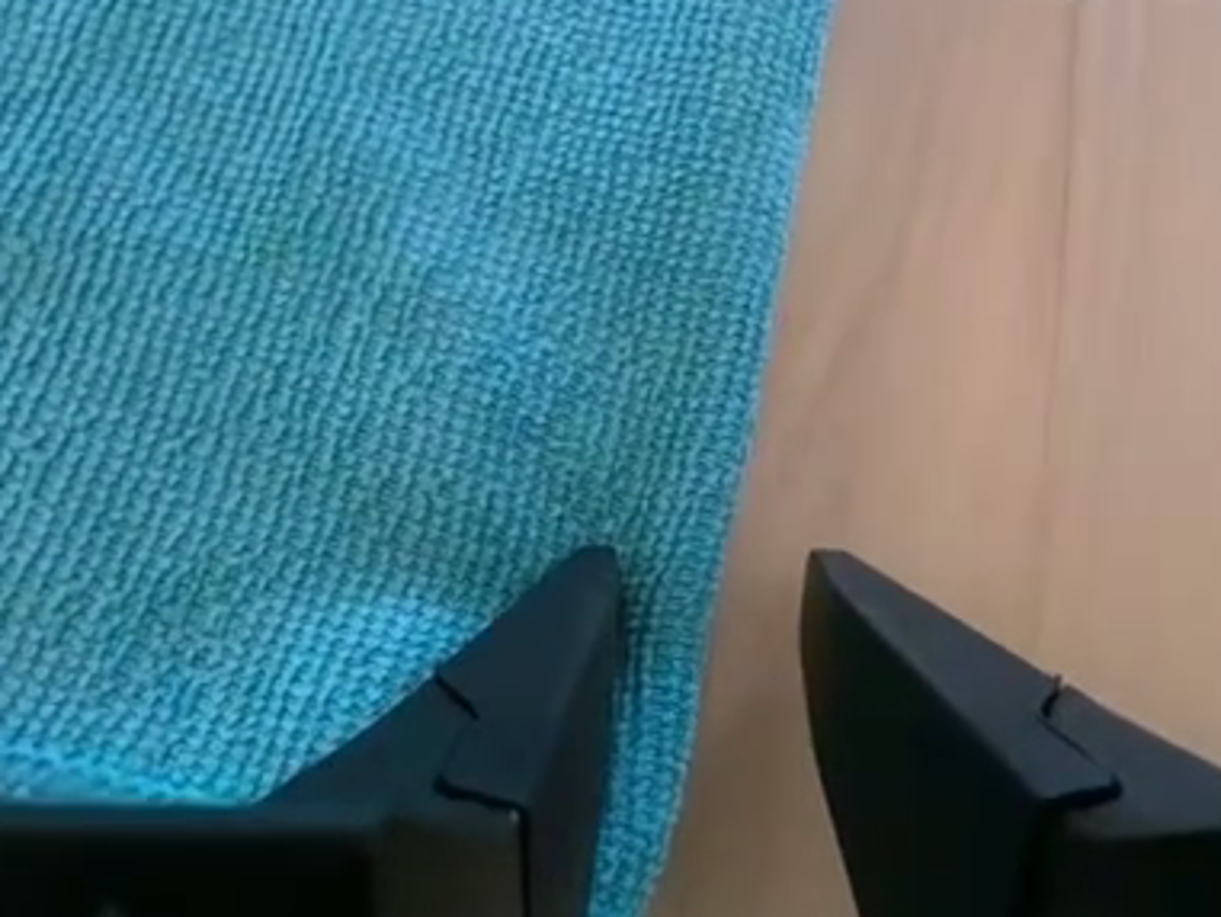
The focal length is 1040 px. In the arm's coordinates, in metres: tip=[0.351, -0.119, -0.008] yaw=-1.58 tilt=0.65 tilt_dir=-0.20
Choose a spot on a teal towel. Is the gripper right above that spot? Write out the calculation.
Teal towel: pixel (181, 197)
Going straight down, the gripper lands at: (701, 618)
Gap right in the picture ≈ -0.058 m
Gap up in the picture ≈ 0.048 m
Picture right, in the arm's axes = (cos(yaw), sin(yaw)) = (cos(-1.58), sin(-1.58)) = (-0.009, -1.000)
Picture up, in the arm's axes = (-sin(yaw), cos(yaw)) = (1.000, -0.009)
Move = gap right * picture right + gap up * picture up = -0.058 * (-0.009, -1.000) + 0.048 * (1.000, -0.009) = (0.049, 0.058) m
Goal = tip + move = (0.351, -0.119) + (0.049, 0.058) = (0.400, -0.061) m
Distance to move = sqrt(0.049^2 + 0.058^2) = 0.076 m
Lined up (within 0.02 m)? 0.076 >= 0.02, so no
